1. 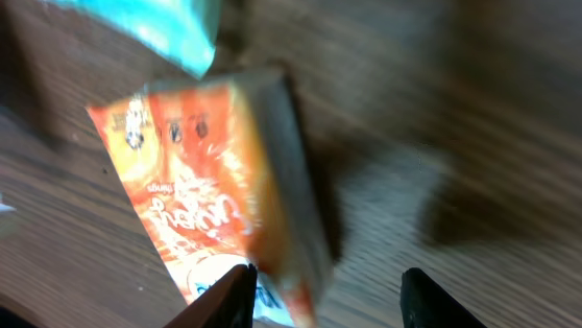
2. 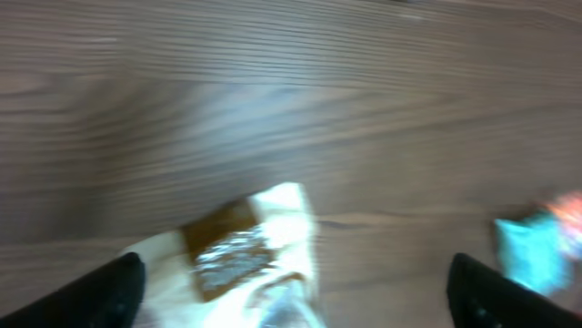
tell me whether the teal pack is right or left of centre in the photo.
Right
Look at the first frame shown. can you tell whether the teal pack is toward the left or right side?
Left
